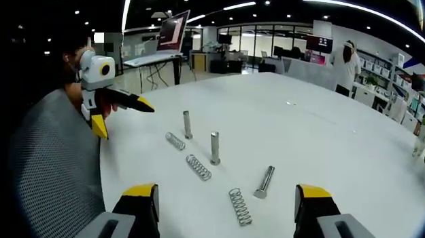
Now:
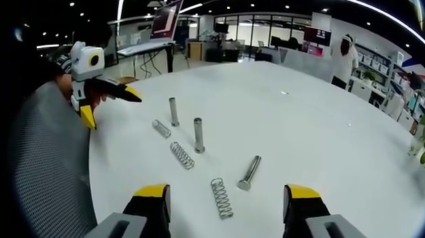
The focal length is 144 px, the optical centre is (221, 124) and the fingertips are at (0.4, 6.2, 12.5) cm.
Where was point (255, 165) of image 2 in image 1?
[269, 175]
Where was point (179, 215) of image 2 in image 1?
[198, 224]
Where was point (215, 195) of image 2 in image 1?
[233, 204]
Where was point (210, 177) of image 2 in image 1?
[227, 187]
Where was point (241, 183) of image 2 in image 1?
[258, 192]
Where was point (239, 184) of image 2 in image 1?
[255, 193]
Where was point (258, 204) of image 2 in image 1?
[273, 211]
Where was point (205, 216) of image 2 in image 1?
[224, 225]
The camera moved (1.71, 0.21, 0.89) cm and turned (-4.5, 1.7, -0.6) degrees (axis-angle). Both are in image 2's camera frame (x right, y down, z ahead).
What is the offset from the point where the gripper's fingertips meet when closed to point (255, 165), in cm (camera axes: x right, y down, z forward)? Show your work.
Same point in image 1: (269, 175)
Lens distortion: small
Corrected for the turn = (269, 175) rotated by (4.5, -1.7, 0.6) degrees = (263, 163)
Disparity in x = 263 - 255 = 8 px, too small to triangulate
Depth by eye ~ 20.2 cm
Right of the camera ~ 4.9 cm
Down from the camera ~ 6.0 cm
Offset = (right, down, depth) - fingertips = (4.9, 6.0, 20.2) - (0.4, 6.2, 12.5) = (4.5, -0.2, 7.7) cm
Between the fingers? no
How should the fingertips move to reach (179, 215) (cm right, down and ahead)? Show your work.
Same point in image 1: (198, 224)
Lens distortion: too large to triangulate
Depth by eye ~ 13.7 cm
Right of the camera ~ -4.9 cm
Down from the camera ~ 10.5 cm
Offset = (right, down, depth) - fingertips = (-4.9, 10.5, 13.7) - (0.4, 6.2, 12.5) = (-5.3, 4.3, 1.2) cm
Between the fingers? no
